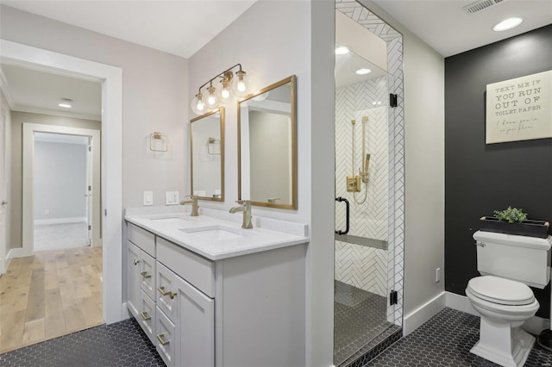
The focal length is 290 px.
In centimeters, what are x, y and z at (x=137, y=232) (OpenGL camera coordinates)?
(-104, -37, -215)

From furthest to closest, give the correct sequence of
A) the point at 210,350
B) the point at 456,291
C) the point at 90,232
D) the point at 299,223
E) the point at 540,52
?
the point at 90,232 → the point at 456,291 → the point at 540,52 → the point at 299,223 → the point at 210,350

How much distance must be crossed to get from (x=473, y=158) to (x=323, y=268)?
1849mm

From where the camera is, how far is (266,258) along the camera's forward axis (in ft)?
4.65

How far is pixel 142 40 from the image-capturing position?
2.43 meters

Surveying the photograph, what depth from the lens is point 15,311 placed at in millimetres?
2527

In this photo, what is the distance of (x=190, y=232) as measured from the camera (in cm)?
186

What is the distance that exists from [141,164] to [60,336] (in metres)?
1.42

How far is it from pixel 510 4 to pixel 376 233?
2.01 meters

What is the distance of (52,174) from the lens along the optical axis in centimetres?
773

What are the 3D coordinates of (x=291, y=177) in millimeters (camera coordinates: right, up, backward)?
(92, 32, -1642)

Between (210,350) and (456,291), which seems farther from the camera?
(456,291)

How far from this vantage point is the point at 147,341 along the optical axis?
6.72 feet

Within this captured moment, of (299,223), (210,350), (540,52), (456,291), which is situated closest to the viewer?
(210,350)

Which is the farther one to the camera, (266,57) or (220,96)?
(220,96)

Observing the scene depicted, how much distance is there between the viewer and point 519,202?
7.50 feet

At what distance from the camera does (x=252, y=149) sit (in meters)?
1.98

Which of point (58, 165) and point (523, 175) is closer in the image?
point (523, 175)

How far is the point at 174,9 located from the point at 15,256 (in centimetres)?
456

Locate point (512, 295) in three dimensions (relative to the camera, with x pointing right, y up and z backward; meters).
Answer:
(1.49, -0.71, -1.80)

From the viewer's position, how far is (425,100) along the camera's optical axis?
2.43m

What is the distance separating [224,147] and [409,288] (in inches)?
70.8

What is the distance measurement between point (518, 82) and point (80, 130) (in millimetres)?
5793
